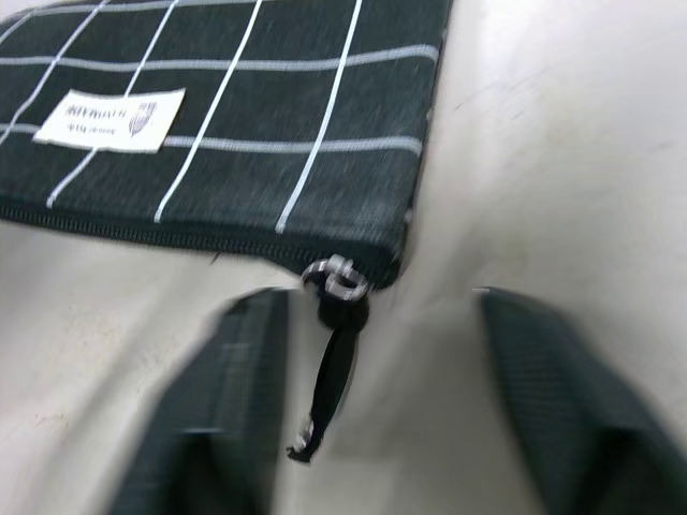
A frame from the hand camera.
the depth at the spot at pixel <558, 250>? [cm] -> 10.5
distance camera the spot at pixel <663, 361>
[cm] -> 8.8
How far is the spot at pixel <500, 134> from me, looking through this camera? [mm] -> 124
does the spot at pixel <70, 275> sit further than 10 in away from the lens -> no
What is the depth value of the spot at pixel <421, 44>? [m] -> 0.126
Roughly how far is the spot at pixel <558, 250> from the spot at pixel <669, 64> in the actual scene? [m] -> 0.068
